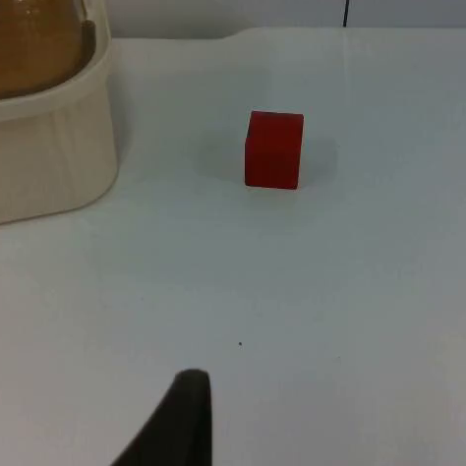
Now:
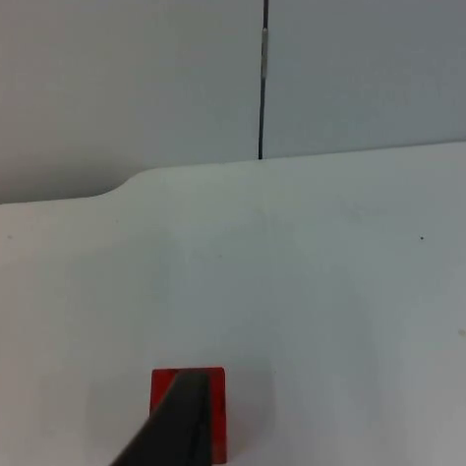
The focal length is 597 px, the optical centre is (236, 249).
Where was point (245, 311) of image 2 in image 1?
[321, 113]
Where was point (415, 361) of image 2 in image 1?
[449, 151]
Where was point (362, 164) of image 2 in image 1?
[428, 37]
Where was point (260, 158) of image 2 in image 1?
[344, 26]
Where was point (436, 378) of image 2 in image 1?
[464, 163]
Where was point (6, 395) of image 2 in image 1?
[142, 139]
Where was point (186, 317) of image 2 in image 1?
[276, 112]
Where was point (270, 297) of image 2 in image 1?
[342, 107]
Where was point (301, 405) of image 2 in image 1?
[356, 166]
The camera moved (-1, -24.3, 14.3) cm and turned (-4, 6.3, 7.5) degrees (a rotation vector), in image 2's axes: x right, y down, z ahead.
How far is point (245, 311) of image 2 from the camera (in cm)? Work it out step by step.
In image 1: (321, 113)
Lens distortion: small
Corrected for the turn = (321, 113) rotated by (4, -6.3, -7.5) degrees = (235, 64)
Disparity in y = 64 - 311 = -247 px
Pixels from centre = 64 - 249 = -185 px
Depth = (focal length * move down - pixels from centre * move ahead) / disparity = (597 * (-24.3) - (-185) * 14.3) / (-247) = (-14507.1 - (-2645.5)) / (-247) = -11861.6 / (-247) = 48.0 cm
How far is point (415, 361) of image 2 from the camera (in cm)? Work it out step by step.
In image 1: (449, 151)
Lens distortion: small
Corrected for the turn = (449, 151) rotated by (4, -6.3, -7.5) degrees = (363, 89)
Disparity in y = 89 - 361 = -272 px
Pixels from centre = 89 - 249 = -160 px
Depth = (focal length * move down - pixels from centre * move ahead) / disparity = (597 * (-24.3) - (-160) * 14.3) / (-272) = (-14507.1 - (-2288)) / (-272) = -12219.1 / (-272) = 44.9 cm
